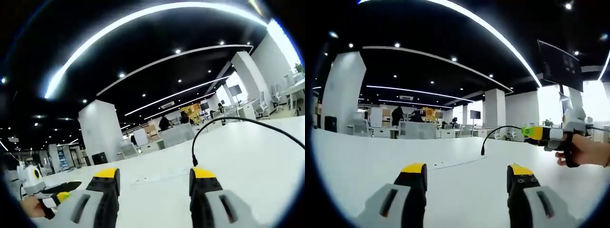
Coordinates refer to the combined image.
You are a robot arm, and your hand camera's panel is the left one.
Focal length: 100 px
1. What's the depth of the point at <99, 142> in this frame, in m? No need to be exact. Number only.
2.6
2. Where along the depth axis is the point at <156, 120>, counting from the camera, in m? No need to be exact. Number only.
5.4
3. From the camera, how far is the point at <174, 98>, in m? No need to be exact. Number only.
5.2
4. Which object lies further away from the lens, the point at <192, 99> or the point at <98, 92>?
point at <192, 99>
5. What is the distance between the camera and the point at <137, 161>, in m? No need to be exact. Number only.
0.7
